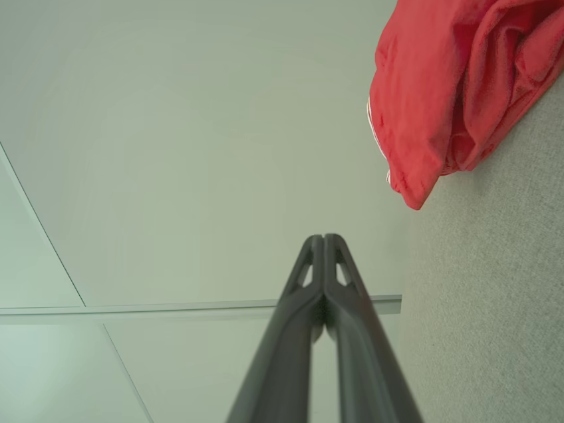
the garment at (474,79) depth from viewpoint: 157 millimetres
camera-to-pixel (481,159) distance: 198 millimetres
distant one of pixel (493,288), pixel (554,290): pixel (493,288)
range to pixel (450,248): 251 millimetres
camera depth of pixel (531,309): 165 millimetres
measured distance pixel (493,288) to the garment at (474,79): 129 millimetres
